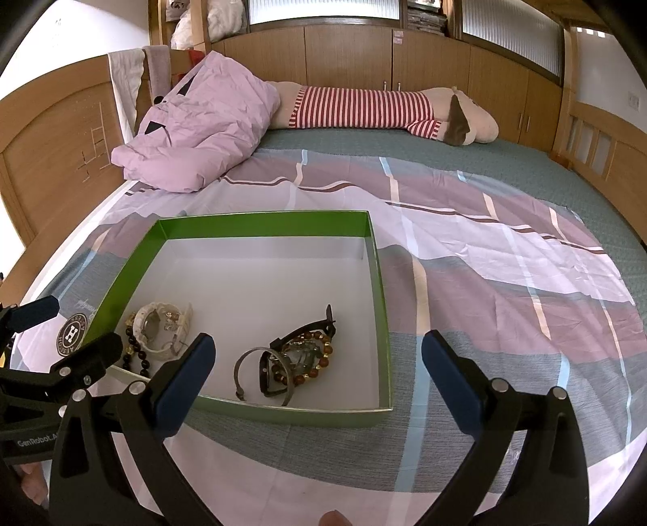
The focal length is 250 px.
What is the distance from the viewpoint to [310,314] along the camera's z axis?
25.5 cm

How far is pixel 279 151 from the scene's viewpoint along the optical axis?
61.3 centimetres

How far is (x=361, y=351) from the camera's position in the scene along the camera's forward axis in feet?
0.727

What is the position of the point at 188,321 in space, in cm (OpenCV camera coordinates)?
(-14.4, 6.4, 24.1)

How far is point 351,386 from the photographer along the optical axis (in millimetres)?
197

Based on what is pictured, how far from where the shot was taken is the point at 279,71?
849 mm

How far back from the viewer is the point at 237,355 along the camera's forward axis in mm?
223

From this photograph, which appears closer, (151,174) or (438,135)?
(151,174)

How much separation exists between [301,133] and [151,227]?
2.186 ft

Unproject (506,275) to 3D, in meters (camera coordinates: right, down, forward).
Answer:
(0.260, 0.016, 0.275)

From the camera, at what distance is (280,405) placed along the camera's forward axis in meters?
0.186

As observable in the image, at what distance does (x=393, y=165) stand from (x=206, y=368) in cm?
53.7

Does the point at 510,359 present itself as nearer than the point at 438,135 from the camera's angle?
Yes

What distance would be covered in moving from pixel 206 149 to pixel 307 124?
0.442 metres

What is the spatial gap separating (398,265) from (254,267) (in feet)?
0.587

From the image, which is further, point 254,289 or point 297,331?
point 254,289

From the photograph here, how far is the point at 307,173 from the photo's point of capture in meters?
0.491

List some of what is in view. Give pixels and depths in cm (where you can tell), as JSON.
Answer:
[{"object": "black watch", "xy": [303, 330], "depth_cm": 21.6}, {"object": "shallow green box", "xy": [263, 221], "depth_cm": 27.5}, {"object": "grey bangle", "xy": [251, 364]}, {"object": "brown bead bracelet", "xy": [301, 364]}, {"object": "white watch", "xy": [156, 328], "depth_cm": 22.7}]
